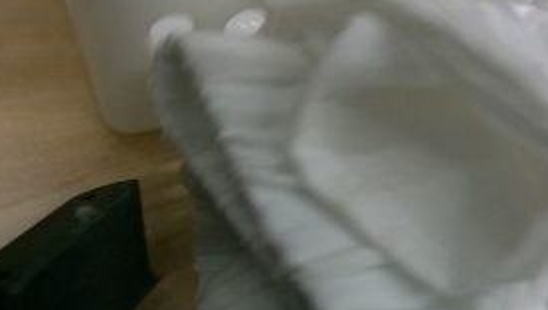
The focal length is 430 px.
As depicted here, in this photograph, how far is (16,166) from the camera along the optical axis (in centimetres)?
10.5

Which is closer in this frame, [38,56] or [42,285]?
[42,285]

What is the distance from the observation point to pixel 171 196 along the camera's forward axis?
110 millimetres

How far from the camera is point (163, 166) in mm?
113

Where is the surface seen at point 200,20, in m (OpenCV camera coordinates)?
(-0.012, -0.023, 0.076)

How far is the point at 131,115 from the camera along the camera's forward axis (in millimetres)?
105

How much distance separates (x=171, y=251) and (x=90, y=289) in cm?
2.8

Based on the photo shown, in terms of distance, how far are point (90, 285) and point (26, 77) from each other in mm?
72

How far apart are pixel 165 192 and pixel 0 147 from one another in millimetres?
39

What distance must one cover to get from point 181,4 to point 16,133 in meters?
0.058

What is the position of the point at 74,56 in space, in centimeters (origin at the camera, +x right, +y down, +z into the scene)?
(-5.4, -2.7, 12.4)

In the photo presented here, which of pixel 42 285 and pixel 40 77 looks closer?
pixel 42 285

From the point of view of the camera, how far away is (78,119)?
0.376 feet

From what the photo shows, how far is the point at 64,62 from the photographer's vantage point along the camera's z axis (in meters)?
0.123

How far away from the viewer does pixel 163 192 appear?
0.110m

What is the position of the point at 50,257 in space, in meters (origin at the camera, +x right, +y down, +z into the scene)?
(-0.031, 0.015, 0.062)

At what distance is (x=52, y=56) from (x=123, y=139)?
0.032 meters

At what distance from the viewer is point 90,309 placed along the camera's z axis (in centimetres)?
6.9

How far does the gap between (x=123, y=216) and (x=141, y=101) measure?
0.99 inches

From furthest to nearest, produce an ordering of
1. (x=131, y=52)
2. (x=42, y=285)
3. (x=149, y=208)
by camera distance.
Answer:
(x=149, y=208) → (x=131, y=52) → (x=42, y=285)

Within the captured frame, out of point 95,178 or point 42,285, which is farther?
point 95,178

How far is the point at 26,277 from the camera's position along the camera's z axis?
0.058 metres

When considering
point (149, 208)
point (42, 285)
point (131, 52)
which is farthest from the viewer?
point (149, 208)
